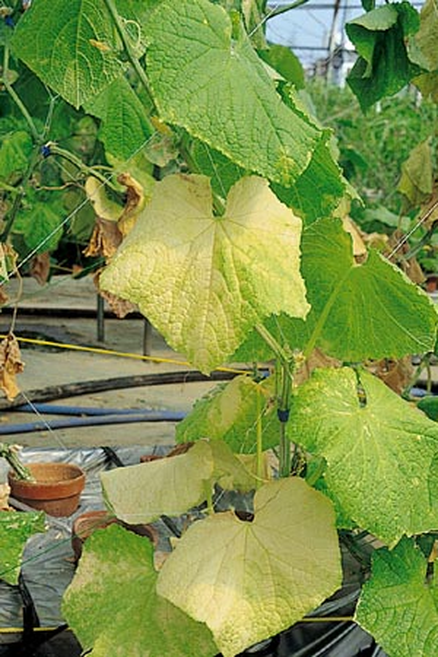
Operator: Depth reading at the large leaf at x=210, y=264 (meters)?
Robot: Roughly 1.70 m.
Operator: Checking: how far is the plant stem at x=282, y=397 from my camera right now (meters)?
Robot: Roughly 1.93 m.
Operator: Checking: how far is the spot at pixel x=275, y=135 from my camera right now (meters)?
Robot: Roughly 1.64 m.
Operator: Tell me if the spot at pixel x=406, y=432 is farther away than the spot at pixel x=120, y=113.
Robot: Nope.
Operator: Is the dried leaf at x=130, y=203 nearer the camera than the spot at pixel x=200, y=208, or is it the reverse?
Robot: The spot at pixel x=200, y=208.
